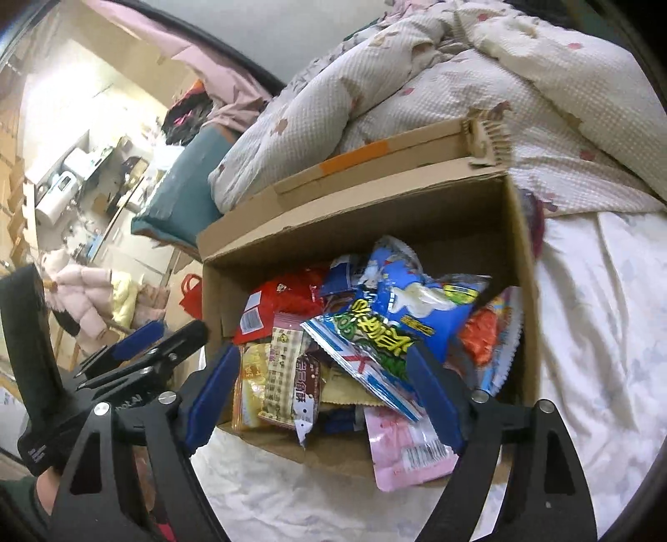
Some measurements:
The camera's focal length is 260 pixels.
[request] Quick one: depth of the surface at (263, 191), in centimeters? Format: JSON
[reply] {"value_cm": 35.9}
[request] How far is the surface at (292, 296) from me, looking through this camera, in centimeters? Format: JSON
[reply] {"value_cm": 21.7}
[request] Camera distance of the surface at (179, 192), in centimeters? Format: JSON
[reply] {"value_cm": 53.7}
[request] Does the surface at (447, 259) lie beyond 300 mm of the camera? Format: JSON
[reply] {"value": false}
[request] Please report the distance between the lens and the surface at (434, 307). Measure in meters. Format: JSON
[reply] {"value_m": 0.135}
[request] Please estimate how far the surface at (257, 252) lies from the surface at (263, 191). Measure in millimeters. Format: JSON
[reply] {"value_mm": 165}
